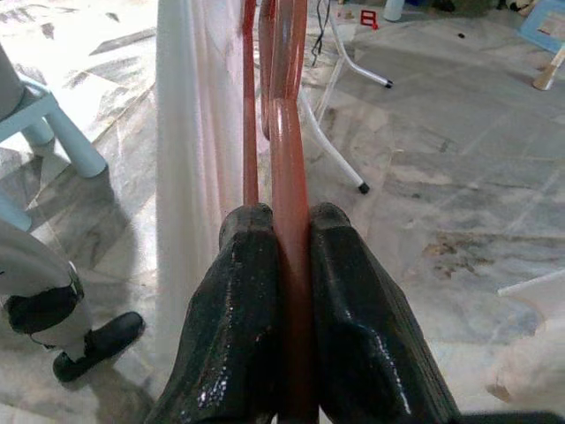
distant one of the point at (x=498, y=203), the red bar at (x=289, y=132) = The point at (x=498, y=203).
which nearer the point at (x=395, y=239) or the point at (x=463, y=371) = The point at (x=463, y=371).
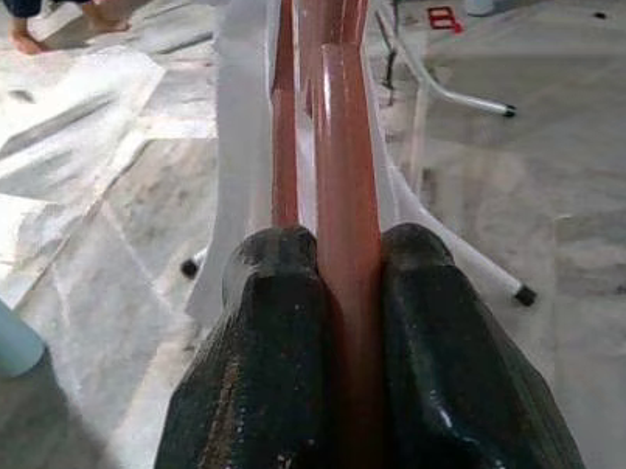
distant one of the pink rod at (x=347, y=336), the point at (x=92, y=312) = The point at (x=92, y=312).
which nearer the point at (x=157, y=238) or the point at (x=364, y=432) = The point at (x=364, y=432).
